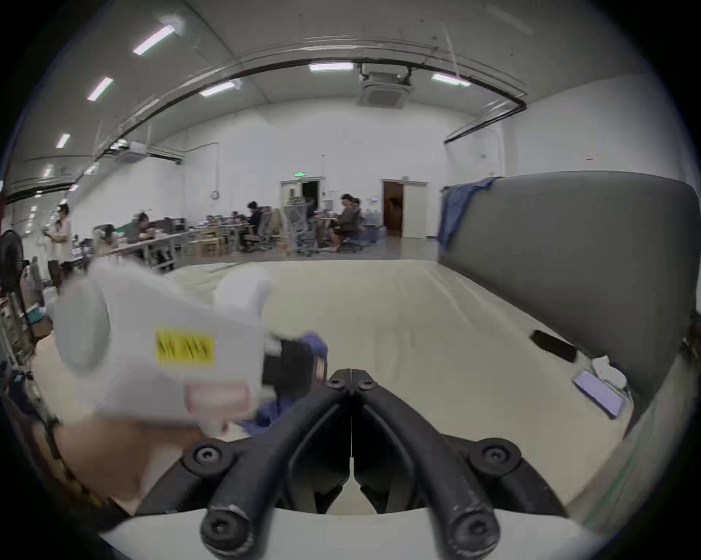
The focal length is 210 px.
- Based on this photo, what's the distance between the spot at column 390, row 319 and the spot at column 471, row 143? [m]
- Somewhere around 8.84 metres.
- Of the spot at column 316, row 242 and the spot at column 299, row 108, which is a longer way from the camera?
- Probably the spot at column 299, row 108.
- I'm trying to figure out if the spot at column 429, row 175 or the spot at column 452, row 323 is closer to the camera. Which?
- Closer: the spot at column 452, row 323
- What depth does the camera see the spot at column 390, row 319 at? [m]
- The depth is 0.61 metres.
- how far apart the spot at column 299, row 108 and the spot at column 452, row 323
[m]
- Estimated: 8.20 metres.
